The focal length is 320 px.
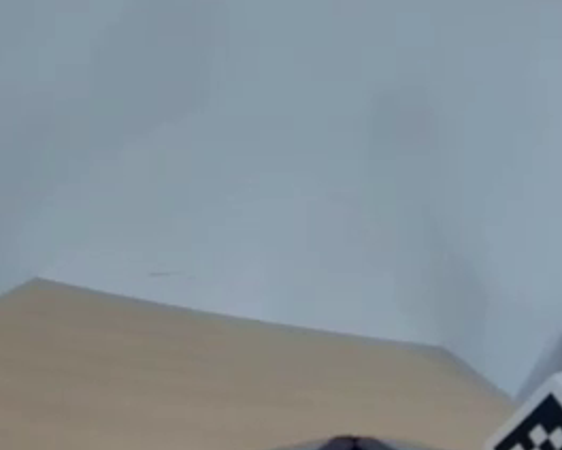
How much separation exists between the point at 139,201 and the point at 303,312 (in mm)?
394

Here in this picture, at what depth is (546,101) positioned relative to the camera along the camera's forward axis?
2.464ft

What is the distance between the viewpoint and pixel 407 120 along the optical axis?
68.2cm

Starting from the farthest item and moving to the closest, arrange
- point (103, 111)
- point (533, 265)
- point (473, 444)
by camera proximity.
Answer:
point (533, 265) > point (103, 111) > point (473, 444)

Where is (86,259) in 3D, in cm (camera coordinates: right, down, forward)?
(-37.6, 5.5, 58.8)

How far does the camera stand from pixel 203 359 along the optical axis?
0.43 meters

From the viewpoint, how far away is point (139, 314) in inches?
20.69

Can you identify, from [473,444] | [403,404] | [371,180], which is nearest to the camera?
[473,444]

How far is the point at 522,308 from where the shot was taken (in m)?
0.79

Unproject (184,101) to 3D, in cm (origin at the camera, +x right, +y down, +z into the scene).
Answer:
(-18.4, -23.4, 60.6)

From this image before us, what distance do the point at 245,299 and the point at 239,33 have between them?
0.53m

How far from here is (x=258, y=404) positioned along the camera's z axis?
34.9cm

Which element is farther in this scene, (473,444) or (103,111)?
(103,111)

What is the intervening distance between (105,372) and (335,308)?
47.4 cm

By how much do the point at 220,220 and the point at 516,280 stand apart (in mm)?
822

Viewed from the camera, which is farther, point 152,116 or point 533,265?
point 533,265

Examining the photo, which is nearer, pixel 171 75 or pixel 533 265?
pixel 171 75

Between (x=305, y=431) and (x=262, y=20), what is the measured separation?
715mm

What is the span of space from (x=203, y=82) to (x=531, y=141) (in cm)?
85.2

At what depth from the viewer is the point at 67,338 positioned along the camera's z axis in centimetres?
38.4

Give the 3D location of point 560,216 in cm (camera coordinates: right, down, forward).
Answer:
(86.6, -6.1, 78.8)

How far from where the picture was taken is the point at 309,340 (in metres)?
0.60

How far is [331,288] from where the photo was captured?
2.209 feet
